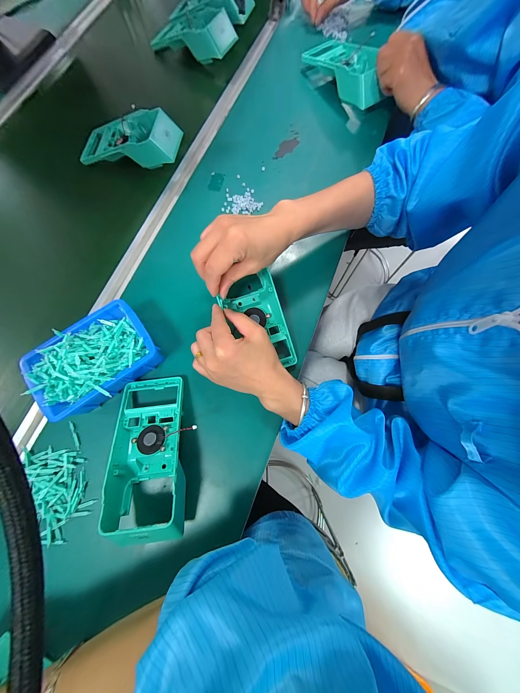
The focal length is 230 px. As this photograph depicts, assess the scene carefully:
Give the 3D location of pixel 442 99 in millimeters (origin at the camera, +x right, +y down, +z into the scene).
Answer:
(297, -403, 382)

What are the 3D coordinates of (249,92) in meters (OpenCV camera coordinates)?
(-0.022, -0.523, 0.482)

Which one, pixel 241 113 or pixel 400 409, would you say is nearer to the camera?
pixel 400 409

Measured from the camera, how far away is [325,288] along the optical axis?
372 mm

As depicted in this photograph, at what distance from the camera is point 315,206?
0.29 meters

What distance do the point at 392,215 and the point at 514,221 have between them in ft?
0.43

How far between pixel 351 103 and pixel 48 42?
70.9cm

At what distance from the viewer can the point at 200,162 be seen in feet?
1.40

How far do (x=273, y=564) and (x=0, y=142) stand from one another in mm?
851

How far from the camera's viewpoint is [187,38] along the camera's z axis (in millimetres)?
471

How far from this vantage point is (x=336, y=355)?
20.07 inches

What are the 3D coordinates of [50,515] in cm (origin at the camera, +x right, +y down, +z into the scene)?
(-25.3, 20.5, 28.3)

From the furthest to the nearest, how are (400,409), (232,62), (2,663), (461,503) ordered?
(232,62)
(400,409)
(2,663)
(461,503)

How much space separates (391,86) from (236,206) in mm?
327

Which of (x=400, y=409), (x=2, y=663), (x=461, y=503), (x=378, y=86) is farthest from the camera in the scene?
(x=378, y=86)

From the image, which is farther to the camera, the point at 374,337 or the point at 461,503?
the point at 374,337

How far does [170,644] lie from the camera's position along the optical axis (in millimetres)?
157

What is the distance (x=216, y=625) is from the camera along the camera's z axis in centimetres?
15.5

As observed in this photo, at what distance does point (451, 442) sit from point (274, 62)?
773mm

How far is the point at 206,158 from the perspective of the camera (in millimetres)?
427

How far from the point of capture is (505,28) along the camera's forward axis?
1.044 feet

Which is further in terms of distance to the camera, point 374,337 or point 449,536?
point 374,337

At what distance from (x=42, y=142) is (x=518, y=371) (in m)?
0.88
